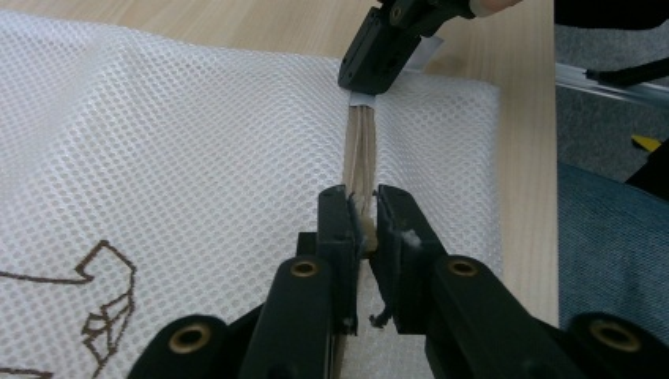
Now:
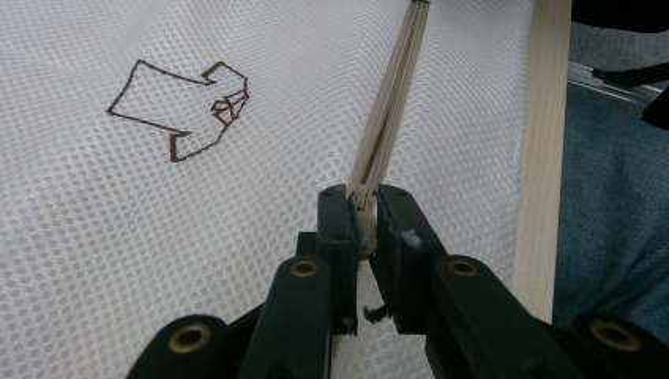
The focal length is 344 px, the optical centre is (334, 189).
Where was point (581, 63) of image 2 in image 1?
[573, 65]
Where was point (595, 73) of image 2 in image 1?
[589, 74]
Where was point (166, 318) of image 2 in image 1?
out of view
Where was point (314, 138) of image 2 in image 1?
hidden
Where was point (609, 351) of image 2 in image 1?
on the gripper
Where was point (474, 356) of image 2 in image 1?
on the gripper
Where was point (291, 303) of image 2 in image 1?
on the gripper
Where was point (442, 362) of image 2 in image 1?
on the gripper
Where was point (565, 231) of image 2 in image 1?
hidden
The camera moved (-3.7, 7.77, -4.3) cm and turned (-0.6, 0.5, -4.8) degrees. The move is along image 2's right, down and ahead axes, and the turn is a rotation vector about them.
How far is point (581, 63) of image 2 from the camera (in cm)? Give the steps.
Same point in image 1: (573, 65)
Lens distortion: small
With the camera's turn undone = (573, 65) rotated by (0.6, -0.5, 4.8) degrees = (579, 82)
Shift in y = 82 - 63 = 19 px
Pixels from centre = 82 - 189 = -107 px
Depth = (focal length * move down - pixels from centre * move ahead) / shift = (344 * 7.77 - (-107) * (-4.3)) / 19 = (2672.88 - 460.1) / 19 = 2212.78 / 19 = 116.5 cm
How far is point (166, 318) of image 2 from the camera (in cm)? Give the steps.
Same point in image 1: out of view, so can't triangulate
Depth by eye ~ 12.2 cm
